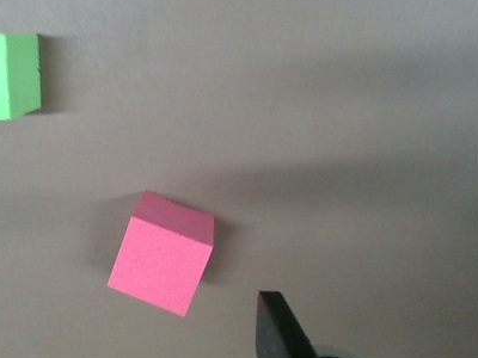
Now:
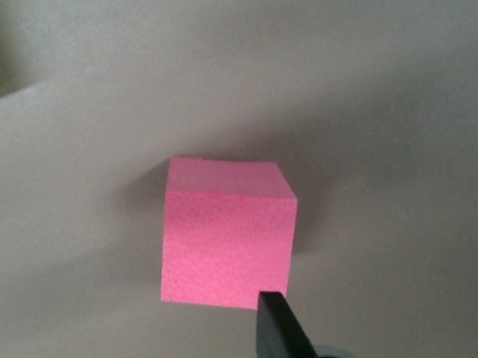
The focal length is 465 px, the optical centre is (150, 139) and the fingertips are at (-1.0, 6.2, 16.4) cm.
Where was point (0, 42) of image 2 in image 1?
[50, 76]
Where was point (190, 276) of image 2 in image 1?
[130, 278]
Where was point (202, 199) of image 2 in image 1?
[153, 229]
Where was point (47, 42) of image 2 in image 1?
[82, 87]
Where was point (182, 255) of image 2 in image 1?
[129, 263]
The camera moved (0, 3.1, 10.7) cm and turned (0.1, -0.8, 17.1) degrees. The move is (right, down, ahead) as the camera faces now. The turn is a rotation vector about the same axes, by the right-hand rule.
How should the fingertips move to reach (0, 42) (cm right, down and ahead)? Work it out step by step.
Same point in image 1: (50, 76)
Lens distortion: small
With the camera's turn undone = (50, 76) rotated by (-0.1, 0.8, -17.1) degrees = (43, 108)
Disparity in y = 108 - 42 = 66 px
Pixels from centre = 108 - 139 = -31 px
Depth = (focal length * move down - pixels from centre * move ahead) / disparity = (465 * 3.1 - (-31) * 10.7) / 66 = (1441.5 - (-331.7)) / 66 = 1773.2 / 66 = 26.9 cm
Right of the camera = (x - centre x) * depth / focal length = (0 - 150) * 26.9 / 465 = -8.7 cm
Down from the camera = (y - centre y) * depth / focal length = (42 - 139) * 26.9 / 465 = -5.6 cm
Offset = (right, down, depth) - fingertips = (-8.7, -5.6, 26.9) - (-1.0, 6.2, 16.4) = (-7.7, -11.8, 10.5) cm
Between the fingers? no
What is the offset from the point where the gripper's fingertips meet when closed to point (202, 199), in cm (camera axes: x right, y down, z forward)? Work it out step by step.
Same point in image 1: (153, 229)
Lens distortion: small
With the camera's turn undone = (153, 229) rotated by (-0.1, 0.8, -17.1) degrees = (186, 224)
Disparity in y = 224 - 199 = 25 px
Pixels from centre = 224 - 139 = 85 px
Depth = (focal length * move down - pixels from centre * move ahead) / disparity = (465 * 3.1 - 85 * 10.7) / 25 = (1441.5 - 909.5) / 25 = 532 / 25 = 21.3 cm
Right of the camera = (x - centre x) * depth / focal length = (202 - 150) * 21.3 / 465 = 2.4 cm
Down from the camera = (y - centre y) * depth / focal length = (199 - 139) * 21.3 / 465 = 2.7 cm
Offset = (right, down, depth) - fingertips = (2.4, 2.7, 21.3) - (-1.0, 6.2, 16.4) = (3.4, -3.5, 4.9) cm
Between the fingers? no
